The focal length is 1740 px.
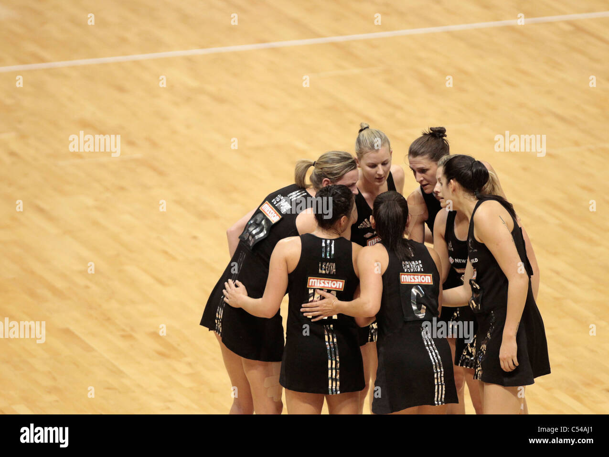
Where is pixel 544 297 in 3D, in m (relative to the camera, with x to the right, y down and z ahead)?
(1.94, 0.55, 14.09)

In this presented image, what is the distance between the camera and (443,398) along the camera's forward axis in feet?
27.2

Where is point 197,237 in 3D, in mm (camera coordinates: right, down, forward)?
(-966, 84, 15751)

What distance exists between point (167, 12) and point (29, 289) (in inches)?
372

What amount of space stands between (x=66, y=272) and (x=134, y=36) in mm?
7832

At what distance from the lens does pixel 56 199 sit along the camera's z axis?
16.8 metres

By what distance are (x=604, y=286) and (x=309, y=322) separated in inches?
249

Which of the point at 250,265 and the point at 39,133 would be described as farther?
the point at 39,133

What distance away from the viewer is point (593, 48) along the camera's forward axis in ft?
70.3

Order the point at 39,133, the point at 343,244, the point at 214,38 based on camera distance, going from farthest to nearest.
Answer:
1. the point at 214,38
2. the point at 39,133
3. the point at 343,244

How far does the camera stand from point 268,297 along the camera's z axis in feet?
27.8

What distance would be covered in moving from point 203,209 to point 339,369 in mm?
8310

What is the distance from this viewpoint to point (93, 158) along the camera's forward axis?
59.8ft

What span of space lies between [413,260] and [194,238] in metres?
7.57

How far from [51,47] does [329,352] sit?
1392 cm

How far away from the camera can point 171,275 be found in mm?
14720

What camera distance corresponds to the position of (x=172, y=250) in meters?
15.4

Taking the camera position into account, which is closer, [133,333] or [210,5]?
[133,333]

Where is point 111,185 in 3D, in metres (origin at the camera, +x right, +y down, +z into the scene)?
(-1.91, -0.42, 17.19)

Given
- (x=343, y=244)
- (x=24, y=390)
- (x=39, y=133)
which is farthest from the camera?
(x=39, y=133)

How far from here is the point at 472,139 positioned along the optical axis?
18.3 metres

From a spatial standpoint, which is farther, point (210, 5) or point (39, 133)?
point (210, 5)
